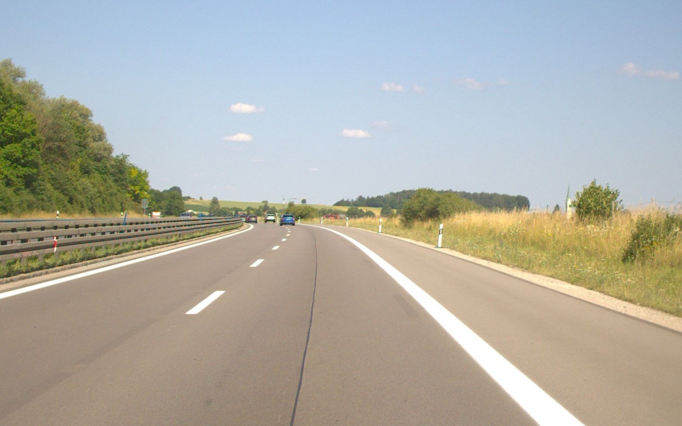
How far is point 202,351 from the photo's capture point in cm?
1520

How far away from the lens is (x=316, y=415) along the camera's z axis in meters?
10.6

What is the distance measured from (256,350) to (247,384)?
2988 mm

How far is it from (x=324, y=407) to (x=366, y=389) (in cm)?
118

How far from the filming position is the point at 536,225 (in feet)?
184

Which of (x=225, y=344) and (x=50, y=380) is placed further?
(x=225, y=344)

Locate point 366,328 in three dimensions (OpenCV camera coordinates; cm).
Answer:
(32, 147, 1836)

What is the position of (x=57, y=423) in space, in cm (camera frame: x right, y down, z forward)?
(-201, 148, 1012)

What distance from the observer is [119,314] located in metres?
20.4

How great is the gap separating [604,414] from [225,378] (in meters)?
3.66

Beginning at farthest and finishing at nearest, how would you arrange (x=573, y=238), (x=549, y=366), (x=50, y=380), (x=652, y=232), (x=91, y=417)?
1. (x=573, y=238)
2. (x=652, y=232)
3. (x=549, y=366)
4. (x=50, y=380)
5. (x=91, y=417)

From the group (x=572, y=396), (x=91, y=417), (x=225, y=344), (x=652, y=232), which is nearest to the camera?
(x=91, y=417)

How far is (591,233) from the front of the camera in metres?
44.8

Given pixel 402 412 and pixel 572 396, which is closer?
pixel 402 412

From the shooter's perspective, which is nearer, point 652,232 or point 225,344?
point 225,344

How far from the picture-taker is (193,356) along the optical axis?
581 inches

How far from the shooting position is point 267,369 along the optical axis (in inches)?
535

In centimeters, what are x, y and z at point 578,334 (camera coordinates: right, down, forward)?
(295, 150, 1776)

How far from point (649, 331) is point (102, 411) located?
970 cm

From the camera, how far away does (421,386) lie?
1235 cm

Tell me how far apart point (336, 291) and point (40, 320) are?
841cm

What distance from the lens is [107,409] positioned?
1074 cm

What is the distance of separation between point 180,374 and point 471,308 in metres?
9.87
